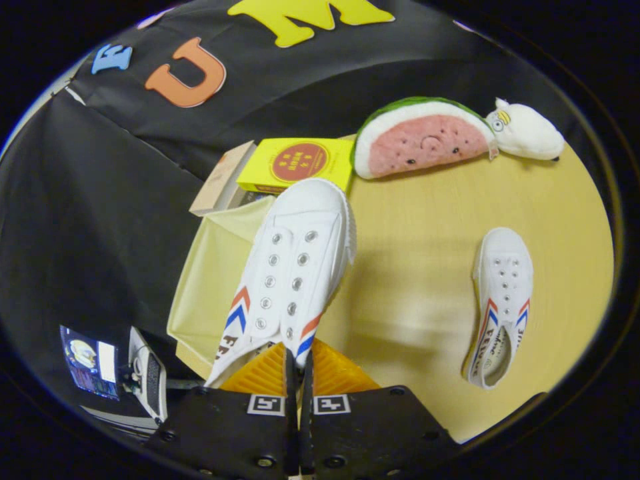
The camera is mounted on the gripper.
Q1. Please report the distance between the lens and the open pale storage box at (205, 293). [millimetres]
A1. Maybe 360 mm.

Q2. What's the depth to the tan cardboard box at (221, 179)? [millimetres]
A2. About 539 mm from the camera.

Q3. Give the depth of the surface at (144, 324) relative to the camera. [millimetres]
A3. I'd estimate 710 mm.

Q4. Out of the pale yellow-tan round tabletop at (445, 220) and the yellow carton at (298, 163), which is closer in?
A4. The pale yellow-tan round tabletop, by the look of it.

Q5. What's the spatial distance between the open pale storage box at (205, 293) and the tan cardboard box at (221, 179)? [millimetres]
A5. 369 mm

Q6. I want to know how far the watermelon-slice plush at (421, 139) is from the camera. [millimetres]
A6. Somewhere near 302 mm.

